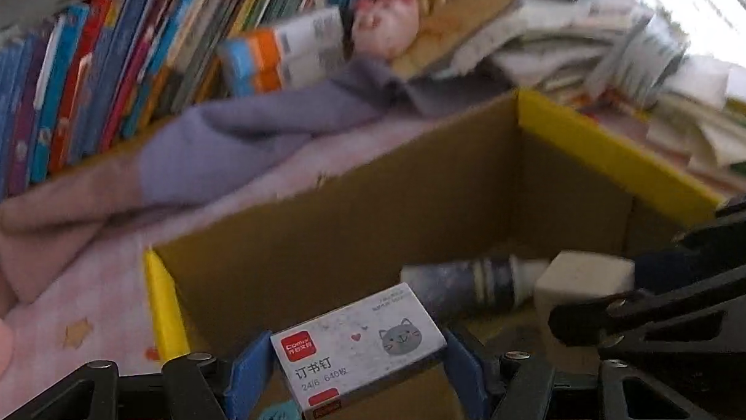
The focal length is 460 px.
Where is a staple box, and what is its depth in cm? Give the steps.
Pixel: (359, 361)
Edge pixels: (286, 380), (432, 319)
Apparent span = √((432 − 286)² + (380 − 319)²) = 158 px
Actual span ≈ 5.0 cm
Depth = focal length × actual span ÷ apparent span = 460 × 5.0 ÷ 158 = 14.6 cm
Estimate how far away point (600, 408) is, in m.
0.07
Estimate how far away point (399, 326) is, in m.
0.14
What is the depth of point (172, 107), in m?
0.55
